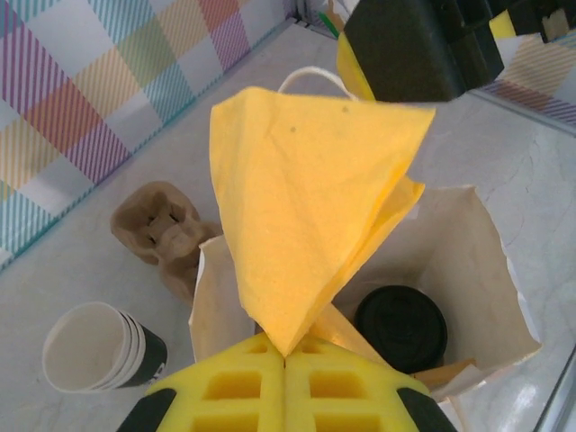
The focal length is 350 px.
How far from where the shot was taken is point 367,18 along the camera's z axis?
0.470 ft

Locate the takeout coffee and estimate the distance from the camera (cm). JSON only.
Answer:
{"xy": [400, 326], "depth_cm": 33.7}

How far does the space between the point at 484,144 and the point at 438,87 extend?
1.703 ft

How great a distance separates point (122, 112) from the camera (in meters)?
0.63

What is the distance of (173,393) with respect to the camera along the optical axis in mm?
61

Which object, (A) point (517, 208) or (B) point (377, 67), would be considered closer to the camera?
(B) point (377, 67)

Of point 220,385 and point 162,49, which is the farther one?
point 162,49

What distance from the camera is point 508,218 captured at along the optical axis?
0.51 m

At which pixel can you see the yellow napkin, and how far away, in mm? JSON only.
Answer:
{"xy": [306, 206], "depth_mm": 81}

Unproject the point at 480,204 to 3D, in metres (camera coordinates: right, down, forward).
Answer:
(0.136, -0.008, 0.242)

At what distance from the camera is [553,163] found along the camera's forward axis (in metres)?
0.54

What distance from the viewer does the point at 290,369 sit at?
0.07 metres

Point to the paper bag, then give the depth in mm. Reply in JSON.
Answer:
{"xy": [468, 243], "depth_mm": 269}

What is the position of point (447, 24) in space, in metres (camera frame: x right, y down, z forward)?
(0.061, -0.072, 0.130)

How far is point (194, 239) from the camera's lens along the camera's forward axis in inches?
18.78

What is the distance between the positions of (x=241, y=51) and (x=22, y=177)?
0.49 meters

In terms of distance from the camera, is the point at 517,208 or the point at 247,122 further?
the point at 517,208

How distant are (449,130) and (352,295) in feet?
1.15

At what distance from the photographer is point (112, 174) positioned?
671 mm

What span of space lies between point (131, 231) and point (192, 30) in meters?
0.40
